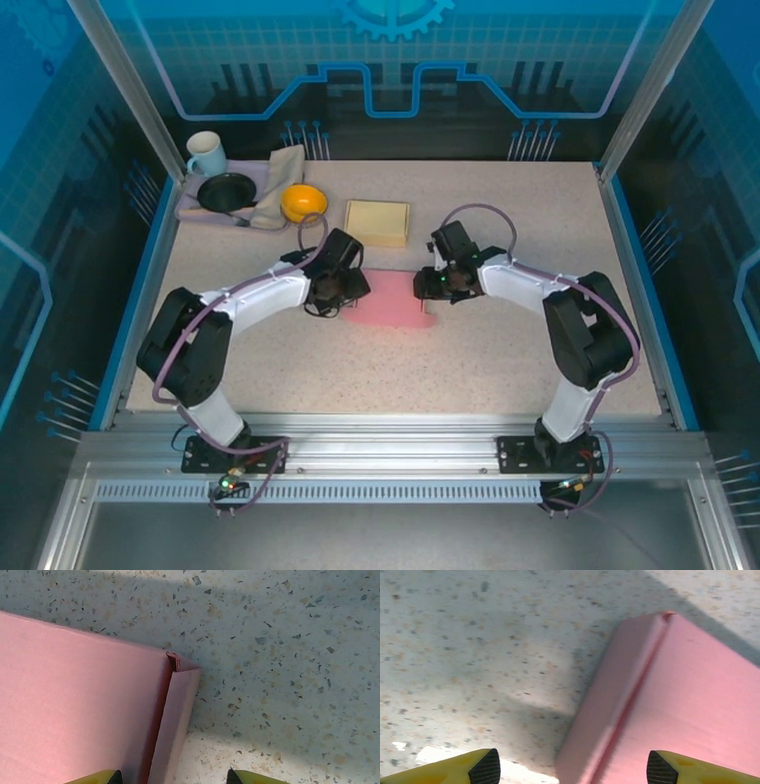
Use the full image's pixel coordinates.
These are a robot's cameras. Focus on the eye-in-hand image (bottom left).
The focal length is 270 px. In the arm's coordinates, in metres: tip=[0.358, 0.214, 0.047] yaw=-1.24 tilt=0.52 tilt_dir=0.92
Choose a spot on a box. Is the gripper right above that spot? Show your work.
Box: pixel (40, 723)
Where the gripper would land: (198, 753)
Gap right in the picture ≈ -0.055 m
Gap up in the picture ≈ 0.019 m
Picture right, in the arm's axes = (cos(yaw), sin(yaw)) = (cos(-1.24), sin(-1.24)) = (0.325, -0.946)
Picture up, in the arm's axes = (-sin(yaw), cos(yaw)) = (0.946, 0.325)
Move = gap right × picture right + gap up × picture up = -0.055 × (0.325, -0.946) + 0.019 × (0.946, 0.325) = (0.000, 0.058) m
Target = tip + move = (0.358, 0.214) + (0.000, 0.058) = (0.358, 0.272) m
Length of the move = √(0.000² + 0.058²) = 0.058 m
Lined up (within 0.02 m)? 0.058 ≥ 0.02, so no
